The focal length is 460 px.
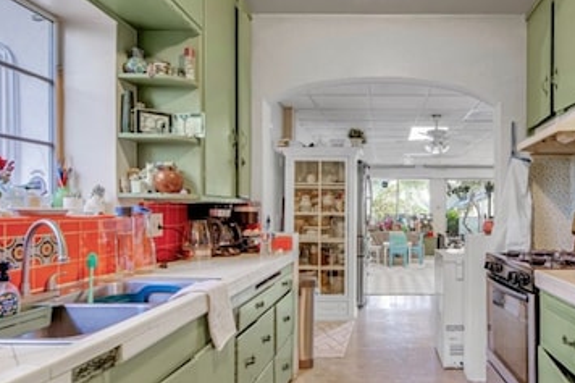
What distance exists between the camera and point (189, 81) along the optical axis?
8.48 ft

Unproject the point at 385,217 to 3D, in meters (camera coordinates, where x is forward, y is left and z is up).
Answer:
(12.19, -2.71, -0.71)

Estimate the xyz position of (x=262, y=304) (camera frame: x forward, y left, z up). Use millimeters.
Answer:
(2411, 113, -593)

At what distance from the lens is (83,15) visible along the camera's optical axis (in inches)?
96.0

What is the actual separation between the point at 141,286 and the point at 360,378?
1.90 m

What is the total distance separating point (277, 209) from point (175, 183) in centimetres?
282

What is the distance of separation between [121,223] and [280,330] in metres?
1.11

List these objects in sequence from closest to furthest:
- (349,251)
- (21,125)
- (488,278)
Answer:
1. (21,125)
2. (488,278)
3. (349,251)

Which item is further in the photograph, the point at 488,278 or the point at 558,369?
the point at 488,278

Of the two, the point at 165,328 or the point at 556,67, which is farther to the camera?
the point at 556,67

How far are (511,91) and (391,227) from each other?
8445mm

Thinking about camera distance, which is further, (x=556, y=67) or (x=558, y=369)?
(x=556, y=67)

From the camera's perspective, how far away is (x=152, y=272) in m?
2.33

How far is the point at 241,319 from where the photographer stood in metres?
2.10

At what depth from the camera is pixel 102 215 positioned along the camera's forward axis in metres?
2.24

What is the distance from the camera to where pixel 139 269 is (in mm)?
2399

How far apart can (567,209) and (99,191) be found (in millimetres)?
2812

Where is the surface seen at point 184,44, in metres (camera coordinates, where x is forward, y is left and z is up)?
(2.66, 0.51, 0.77)

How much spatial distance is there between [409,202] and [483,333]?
30.6ft

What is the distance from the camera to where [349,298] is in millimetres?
5265

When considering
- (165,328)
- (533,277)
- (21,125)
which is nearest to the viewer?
(165,328)

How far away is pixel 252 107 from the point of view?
3.54 meters

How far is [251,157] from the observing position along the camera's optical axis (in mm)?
3469
